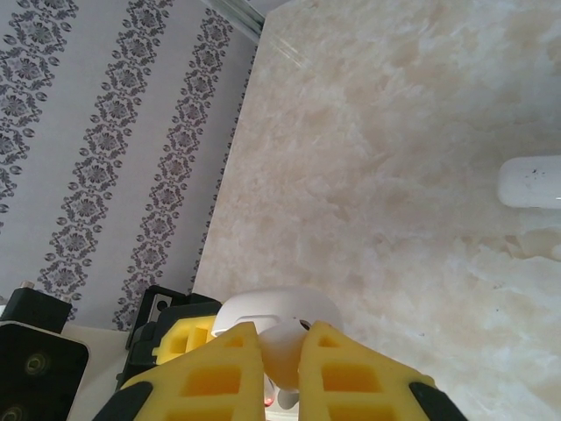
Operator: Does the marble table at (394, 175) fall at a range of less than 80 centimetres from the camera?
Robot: Yes.
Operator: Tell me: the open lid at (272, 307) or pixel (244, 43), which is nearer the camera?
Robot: open lid at (272, 307)
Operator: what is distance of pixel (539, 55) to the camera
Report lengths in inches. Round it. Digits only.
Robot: 13
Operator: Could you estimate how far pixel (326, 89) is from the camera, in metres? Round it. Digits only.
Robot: 0.53
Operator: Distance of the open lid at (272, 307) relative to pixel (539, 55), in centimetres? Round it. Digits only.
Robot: 38
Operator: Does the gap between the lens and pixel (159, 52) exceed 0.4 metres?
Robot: Yes.
